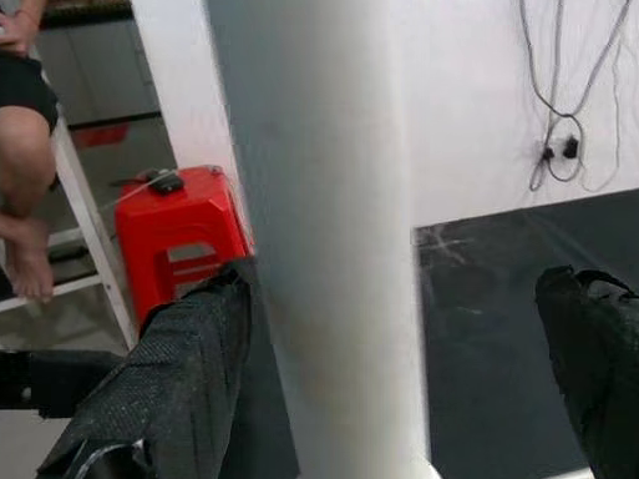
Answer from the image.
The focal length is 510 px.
> Depth reading at the point at [477, 222]? Reply in plain English.
The camera is 486 mm from the point at [477, 222].
> If I'm looking through this camera, how far away is the point at [406, 319]? Reply in plain English.
Depth: 103 mm.
> farther from camera: the point at [272, 30] or the point at [285, 389]? Reply in plain English.
Farther: the point at [285, 389]
> Depth to the point at [336, 398], please. Reply in plain English.
105 mm.
> Depth to the point at [581, 258], please. Reply in plain English.
It's about 413 mm away.
> How far is the point at [175, 193] from where the picture was taken? Reply in plain English.
It's roughly 1080 mm from the lens.
